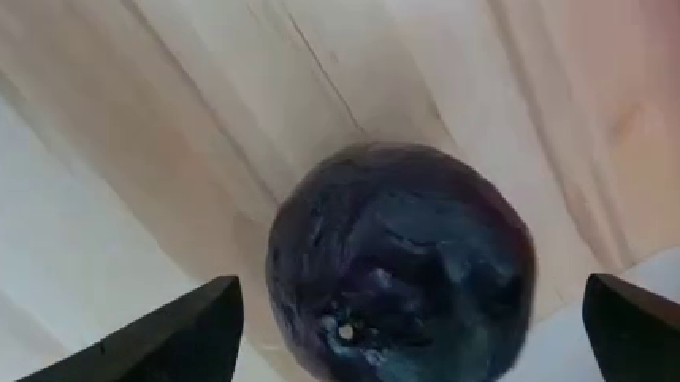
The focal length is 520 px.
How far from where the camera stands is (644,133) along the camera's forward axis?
0.16m

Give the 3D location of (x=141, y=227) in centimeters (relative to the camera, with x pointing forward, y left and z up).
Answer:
(14.6, 5.5, -1.0)

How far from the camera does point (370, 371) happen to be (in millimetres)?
109

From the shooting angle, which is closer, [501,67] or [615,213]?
[501,67]

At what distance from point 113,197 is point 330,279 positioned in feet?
0.23

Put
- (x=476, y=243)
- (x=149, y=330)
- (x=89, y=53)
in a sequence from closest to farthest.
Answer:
(x=149, y=330) < (x=476, y=243) < (x=89, y=53)

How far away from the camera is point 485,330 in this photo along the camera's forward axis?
106 millimetres

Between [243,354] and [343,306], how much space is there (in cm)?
7.5

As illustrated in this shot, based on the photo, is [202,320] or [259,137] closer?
[202,320]

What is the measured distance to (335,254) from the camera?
10.7cm

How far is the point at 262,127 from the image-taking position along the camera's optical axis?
0.14m

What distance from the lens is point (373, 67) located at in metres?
0.14

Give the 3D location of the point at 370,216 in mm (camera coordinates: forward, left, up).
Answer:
(106, -6, -5)

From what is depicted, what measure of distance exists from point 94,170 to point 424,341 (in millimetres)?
95

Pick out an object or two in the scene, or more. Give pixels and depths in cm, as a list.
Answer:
- dark purple ball (398, 297): 10.4 cm

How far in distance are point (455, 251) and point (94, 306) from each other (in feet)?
0.36

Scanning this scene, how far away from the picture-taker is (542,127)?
5.99 inches

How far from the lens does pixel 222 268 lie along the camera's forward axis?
0.505ft
